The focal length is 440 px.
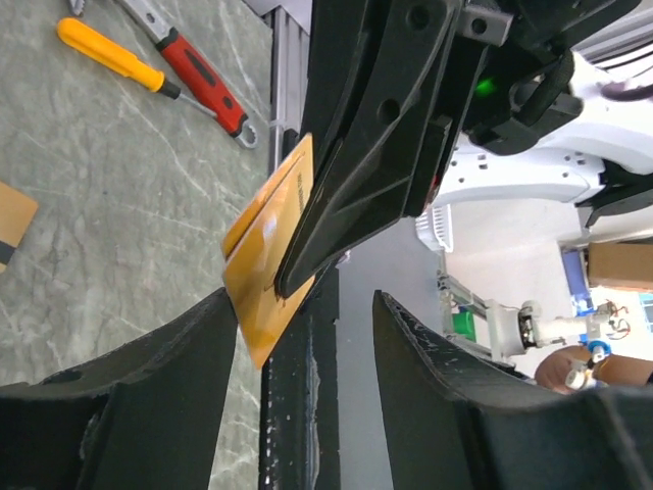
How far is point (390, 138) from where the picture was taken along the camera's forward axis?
0.195 metres

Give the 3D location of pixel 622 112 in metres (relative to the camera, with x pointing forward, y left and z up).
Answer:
(0.340, -0.230, 0.102)

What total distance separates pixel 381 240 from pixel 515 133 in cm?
42.9

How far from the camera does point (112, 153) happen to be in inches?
13.09

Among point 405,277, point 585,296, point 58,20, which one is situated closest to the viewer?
point 58,20

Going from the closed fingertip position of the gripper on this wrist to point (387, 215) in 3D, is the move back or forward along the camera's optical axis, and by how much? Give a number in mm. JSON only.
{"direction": "forward", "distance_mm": 63}

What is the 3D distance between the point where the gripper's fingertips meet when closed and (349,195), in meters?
0.055

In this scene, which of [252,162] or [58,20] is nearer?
[58,20]

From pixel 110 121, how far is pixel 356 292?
0.372 m

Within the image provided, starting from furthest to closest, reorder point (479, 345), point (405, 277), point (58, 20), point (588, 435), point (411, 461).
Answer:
point (479, 345), point (405, 277), point (58, 20), point (411, 461), point (588, 435)

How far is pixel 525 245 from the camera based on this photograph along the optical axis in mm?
2330

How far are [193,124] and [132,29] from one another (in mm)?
91

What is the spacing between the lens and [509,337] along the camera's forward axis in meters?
1.069

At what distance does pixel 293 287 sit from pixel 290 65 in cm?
48.2

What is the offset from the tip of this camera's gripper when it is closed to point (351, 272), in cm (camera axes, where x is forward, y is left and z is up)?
(45.1, -4.1, -1.8)

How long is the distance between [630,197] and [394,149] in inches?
13.96

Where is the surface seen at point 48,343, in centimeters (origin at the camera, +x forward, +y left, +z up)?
(26.6, 17.0, -6.0)

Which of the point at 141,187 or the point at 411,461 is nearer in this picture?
the point at 411,461

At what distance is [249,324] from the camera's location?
16.2 centimetres

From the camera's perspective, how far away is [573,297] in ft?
7.465

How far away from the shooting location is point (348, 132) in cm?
17.0

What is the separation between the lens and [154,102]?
0.378 m

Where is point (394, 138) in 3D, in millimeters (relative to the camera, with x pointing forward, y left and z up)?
(194, -30, 47)

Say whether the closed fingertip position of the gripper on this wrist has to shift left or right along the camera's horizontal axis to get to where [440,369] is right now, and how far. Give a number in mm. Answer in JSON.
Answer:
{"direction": "right", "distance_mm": 28}

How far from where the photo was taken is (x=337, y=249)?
0.195 m

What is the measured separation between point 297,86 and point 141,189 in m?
0.314

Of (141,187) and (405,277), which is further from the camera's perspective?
(405,277)
